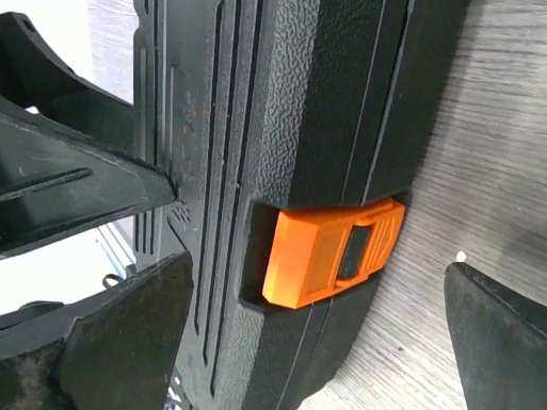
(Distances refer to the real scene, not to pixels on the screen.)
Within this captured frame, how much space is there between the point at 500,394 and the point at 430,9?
0.338 ft

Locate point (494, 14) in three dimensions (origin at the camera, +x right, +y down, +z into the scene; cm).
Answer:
(6.8, -5.9, 13.6)

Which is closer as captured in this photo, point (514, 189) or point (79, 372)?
point (79, 372)

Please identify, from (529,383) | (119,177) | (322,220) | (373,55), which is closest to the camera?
(529,383)

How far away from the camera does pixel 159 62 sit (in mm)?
203

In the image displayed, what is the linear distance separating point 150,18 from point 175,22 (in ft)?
0.089

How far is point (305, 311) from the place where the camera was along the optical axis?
0.560 feet

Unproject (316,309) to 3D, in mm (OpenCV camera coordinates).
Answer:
(16, 39, 173)

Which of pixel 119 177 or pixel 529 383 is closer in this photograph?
pixel 529 383

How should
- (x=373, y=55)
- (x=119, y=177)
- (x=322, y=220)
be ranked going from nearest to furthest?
(x=373, y=55), (x=322, y=220), (x=119, y=177)

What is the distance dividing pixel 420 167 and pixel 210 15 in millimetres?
89

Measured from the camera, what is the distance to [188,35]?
17.2 centimetres

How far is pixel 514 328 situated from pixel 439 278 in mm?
82

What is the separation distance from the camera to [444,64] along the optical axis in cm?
14.3

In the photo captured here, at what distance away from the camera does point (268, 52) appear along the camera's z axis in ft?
0.417

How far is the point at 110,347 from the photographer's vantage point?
9.8 cm

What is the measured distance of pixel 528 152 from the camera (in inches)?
5.20

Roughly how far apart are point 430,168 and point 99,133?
0.645 ft

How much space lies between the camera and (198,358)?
216 millimetres

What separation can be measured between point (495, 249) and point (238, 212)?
0.087 m

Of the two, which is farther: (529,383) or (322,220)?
(322,220)

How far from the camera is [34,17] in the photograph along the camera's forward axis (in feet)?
2.025

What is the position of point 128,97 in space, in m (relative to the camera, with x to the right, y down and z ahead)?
(-0.148, -0.111, 0.499)
